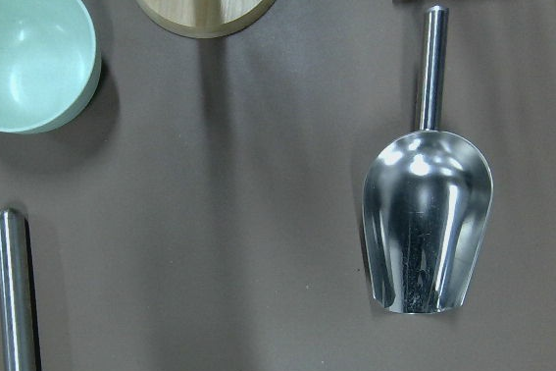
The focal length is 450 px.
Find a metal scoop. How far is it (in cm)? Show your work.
Location: (427, 232)
Endpoints: (375, 159), (485, 159)
Apparent size = 485 - 375 = 110 px
Actual size ≈ 7.9 cm
Depth = focal length · actual size / apparent size = 450 · 7.9 / 110 = 32.3 cm
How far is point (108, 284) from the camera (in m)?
0.403
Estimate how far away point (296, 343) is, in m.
0.384
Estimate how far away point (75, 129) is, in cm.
41.7
